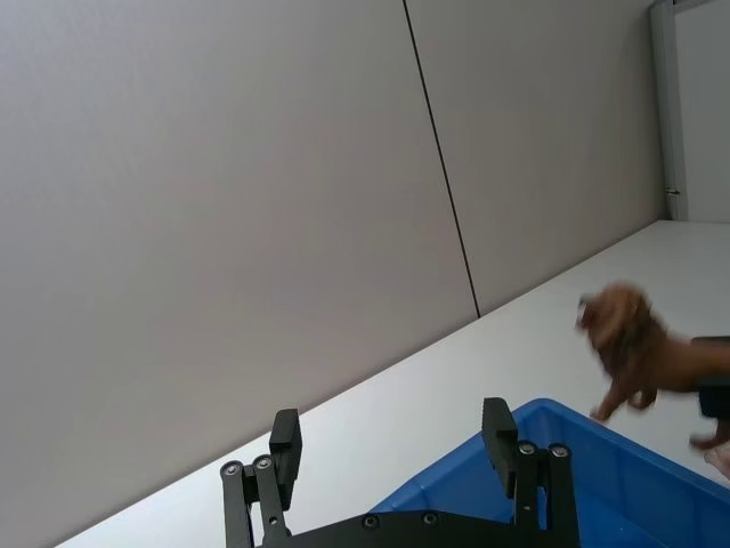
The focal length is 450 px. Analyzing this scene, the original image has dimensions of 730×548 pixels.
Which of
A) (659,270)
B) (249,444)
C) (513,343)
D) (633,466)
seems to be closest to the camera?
(633,466)

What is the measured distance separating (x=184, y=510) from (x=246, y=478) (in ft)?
1.21

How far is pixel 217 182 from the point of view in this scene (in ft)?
1.53

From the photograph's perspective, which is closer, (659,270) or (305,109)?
(305,109)

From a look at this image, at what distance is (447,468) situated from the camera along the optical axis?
29.9 cm

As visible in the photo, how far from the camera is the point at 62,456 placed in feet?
1.42

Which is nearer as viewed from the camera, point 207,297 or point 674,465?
point 674,465

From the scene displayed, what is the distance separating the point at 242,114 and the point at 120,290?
21.5cm

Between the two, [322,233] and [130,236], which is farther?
[322,233]

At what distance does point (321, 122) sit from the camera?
0.51 m

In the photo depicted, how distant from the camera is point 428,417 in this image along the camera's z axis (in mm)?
473

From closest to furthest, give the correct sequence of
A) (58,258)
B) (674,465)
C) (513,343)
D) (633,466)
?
(674,465)
(633,466)
(58,258)
(513,343)

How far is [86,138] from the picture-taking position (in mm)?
410

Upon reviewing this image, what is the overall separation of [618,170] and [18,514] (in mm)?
892

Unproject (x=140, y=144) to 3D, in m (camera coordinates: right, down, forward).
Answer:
(-0.218, -0.118, 0.430)

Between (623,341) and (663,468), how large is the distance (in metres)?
0.11

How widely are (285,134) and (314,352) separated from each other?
0.26 m

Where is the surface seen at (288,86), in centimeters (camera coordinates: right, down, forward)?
(-8.6, -19.6, 48.6)

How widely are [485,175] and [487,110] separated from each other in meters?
0.09

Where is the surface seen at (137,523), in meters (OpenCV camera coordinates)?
(-0.224, 0.250, 0.435)

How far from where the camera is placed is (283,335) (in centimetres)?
52.2

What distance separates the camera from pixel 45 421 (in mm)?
422

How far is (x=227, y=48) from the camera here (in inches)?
17.90
